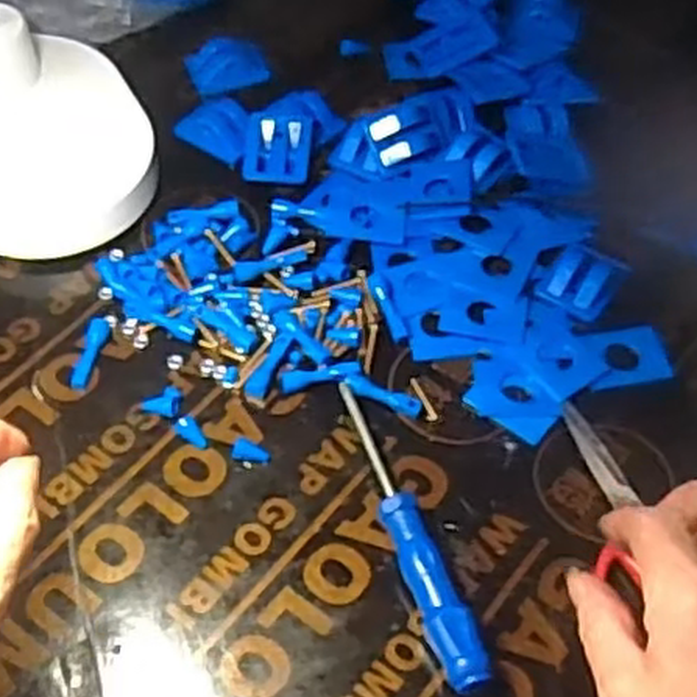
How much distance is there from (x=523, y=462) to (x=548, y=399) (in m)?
0.04

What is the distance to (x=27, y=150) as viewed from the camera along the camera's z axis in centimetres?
51.0

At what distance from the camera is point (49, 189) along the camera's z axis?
1.643 feet

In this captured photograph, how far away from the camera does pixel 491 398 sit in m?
0.45

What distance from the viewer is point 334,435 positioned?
432 mm

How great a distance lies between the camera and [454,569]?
39.1cm

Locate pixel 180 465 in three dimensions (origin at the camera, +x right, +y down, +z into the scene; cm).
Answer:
(-7.7, 5.4, 41.8)

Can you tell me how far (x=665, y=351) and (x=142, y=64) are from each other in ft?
1.17

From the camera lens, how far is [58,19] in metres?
0.59

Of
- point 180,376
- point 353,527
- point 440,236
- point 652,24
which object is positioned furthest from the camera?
point 652,24

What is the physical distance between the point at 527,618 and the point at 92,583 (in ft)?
0.60

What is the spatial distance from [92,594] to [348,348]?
169mm

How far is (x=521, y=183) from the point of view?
0.53m

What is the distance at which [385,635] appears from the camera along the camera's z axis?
37.2 centimetres

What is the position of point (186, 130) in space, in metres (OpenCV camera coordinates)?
(-0.093, -0.121, 0.552)

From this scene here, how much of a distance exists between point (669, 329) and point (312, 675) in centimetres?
25.1

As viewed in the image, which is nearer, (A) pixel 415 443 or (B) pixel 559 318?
(A) pixel 415 443

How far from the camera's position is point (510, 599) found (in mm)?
384

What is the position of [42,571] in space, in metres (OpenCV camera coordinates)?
(-0.130, 0.095, 0.382)

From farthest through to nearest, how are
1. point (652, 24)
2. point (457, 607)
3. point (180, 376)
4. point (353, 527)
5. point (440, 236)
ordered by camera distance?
point (652, 24)
point (440, 236)
point (180, 376)
point (353, 527)
point (457, 607)

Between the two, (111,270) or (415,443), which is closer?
(415,443)

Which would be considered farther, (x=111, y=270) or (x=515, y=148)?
(x=515, y=148)
